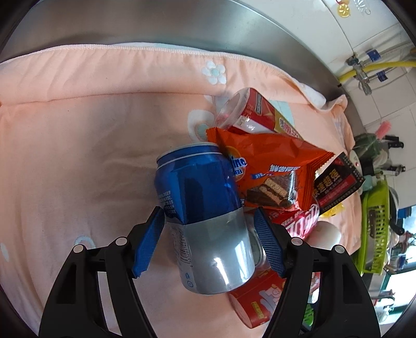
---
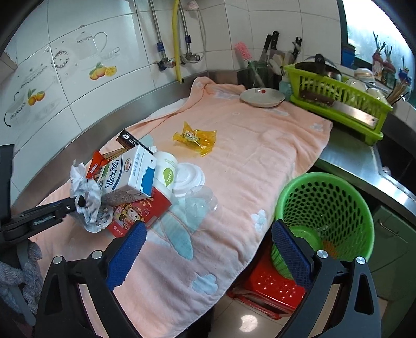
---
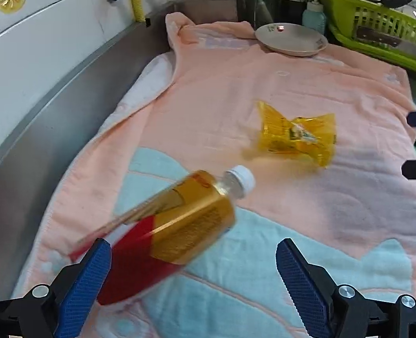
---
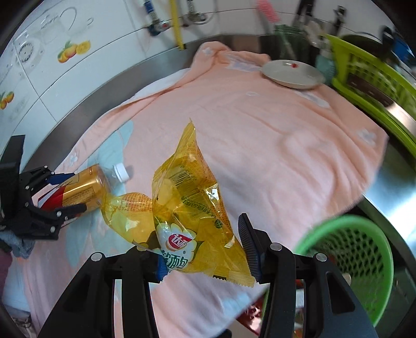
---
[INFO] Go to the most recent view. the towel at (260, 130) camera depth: 25.2cm
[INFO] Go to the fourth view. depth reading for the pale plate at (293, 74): 33.5cm
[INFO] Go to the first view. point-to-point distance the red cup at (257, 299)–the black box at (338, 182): 15.0cm
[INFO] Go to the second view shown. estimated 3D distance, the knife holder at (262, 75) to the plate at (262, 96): 13.9cm
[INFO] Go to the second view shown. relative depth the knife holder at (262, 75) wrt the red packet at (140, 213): 38.1cm
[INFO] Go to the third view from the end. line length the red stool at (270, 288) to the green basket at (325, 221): 27.0cm
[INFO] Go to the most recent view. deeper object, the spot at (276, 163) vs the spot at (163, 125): the spot at (163, 125)
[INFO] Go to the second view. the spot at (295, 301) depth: 32.3cm
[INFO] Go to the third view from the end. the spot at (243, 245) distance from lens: 22.8cm
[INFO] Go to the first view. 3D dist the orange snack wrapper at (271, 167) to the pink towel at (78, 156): 16.9cm
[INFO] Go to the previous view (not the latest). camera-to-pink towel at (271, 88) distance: 40.0cm
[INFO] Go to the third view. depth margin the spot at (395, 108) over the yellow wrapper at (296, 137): 9.4cm
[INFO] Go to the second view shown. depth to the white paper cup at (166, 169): 26.4cm
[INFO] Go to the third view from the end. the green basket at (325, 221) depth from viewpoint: 38.8cm
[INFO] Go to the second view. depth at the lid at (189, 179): 31.1cm
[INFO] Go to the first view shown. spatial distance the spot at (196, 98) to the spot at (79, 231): 19.6cm
